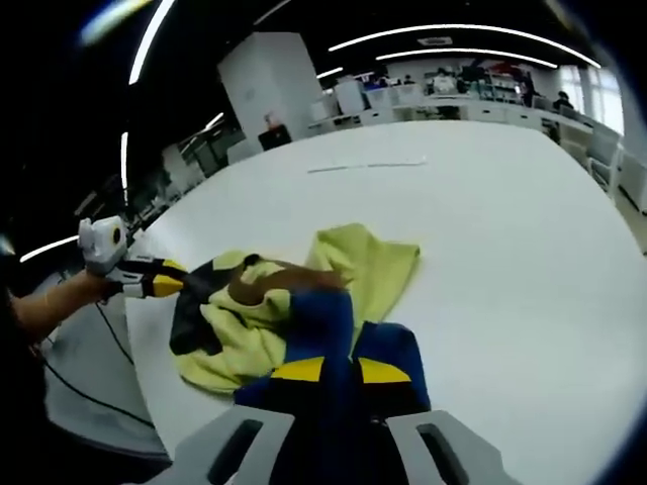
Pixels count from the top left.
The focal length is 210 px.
> Please tell me the depth of pixel (202, 204) as seen from the camera.
[1] 73.5 cm [2] 18.5 cm [3] 9.3 cm [4] 36.8 cm
1
> What distance separates pixel (206, 293) from the camera?
[1] 96.8 cm [2] 22.3 cm [3] 46.5 cm [4] 10.7 cm
2
> Any idea how far pixel (272, 347) is from pixel (202, 204)?
[1] 81.8 cm [2] 54.8 cm [3] 24.7 cm [4] 36.8 cm
1
